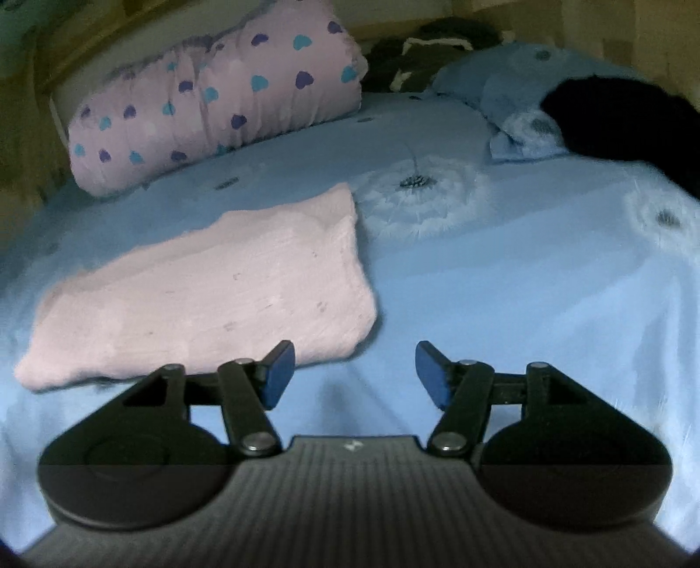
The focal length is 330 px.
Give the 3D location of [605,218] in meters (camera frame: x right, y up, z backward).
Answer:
(0.245, 0.053, -0.248)

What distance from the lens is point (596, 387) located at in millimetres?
141

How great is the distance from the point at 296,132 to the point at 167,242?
1.613 feet

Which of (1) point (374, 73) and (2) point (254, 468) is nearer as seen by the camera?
(2) point (254, 468)

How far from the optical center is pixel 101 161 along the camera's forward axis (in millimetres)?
649

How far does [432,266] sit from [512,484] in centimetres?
22.1

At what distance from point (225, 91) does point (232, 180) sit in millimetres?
253

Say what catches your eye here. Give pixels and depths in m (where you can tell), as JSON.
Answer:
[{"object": "blue pillow", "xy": [516, 101], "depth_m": 0.465}, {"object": "black cloth", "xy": [621, 122]}]

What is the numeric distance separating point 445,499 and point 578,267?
24.2cm

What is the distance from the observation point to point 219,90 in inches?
24.60

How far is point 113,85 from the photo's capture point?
2.020ft

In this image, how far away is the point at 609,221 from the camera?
24.3 cm

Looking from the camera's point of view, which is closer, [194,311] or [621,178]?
[194,311]

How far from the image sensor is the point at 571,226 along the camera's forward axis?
0.251 meters

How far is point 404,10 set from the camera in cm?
98.0

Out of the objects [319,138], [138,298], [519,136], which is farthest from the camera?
[319,138]

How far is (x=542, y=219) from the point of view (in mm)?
269

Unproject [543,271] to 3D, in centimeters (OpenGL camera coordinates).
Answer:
(14.5, 0.1, -22.2)
